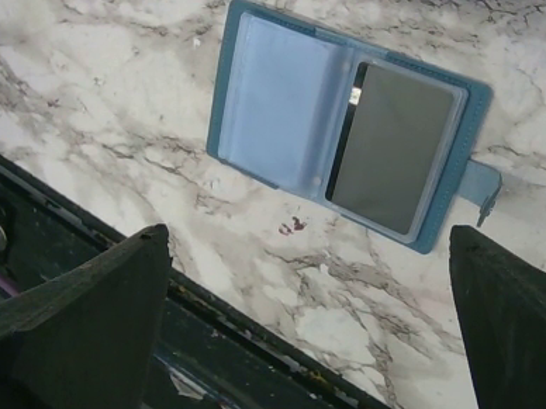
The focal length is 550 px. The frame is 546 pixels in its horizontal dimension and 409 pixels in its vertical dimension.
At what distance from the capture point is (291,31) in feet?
0.97

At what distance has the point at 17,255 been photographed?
0.54 m

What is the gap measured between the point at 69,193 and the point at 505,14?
36.3cm

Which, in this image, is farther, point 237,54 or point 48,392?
point 237,54

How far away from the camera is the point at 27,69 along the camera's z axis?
441 mm

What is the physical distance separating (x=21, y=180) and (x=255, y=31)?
29.5cm

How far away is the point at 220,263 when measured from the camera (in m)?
0.41

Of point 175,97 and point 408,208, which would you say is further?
point 175,97

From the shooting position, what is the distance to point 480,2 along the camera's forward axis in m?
0.25

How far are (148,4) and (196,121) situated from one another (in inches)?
3.18

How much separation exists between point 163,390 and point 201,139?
0.786ft

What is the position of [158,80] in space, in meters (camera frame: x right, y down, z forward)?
(-0.077, -0.084, 0.376)

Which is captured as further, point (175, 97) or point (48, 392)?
point (175, 97)

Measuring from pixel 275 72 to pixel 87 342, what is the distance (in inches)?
9.17

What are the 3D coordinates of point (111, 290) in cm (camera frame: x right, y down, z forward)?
(-3.1, 1.7, 11.4)

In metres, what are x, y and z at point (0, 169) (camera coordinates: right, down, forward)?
(-0.240, -0.032, 0.511)

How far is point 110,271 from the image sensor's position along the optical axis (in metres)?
0.11

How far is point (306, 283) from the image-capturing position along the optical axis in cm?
37.4

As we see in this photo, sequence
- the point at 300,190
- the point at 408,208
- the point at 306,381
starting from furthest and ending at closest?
the point at 306,381 > the point at 300,190 > the point at 408,208

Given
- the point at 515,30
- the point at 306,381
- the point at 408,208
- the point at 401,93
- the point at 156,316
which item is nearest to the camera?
the point at 156,316

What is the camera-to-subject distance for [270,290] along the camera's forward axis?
15.46 inches

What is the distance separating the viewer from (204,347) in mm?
455

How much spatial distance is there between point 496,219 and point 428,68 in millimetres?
90
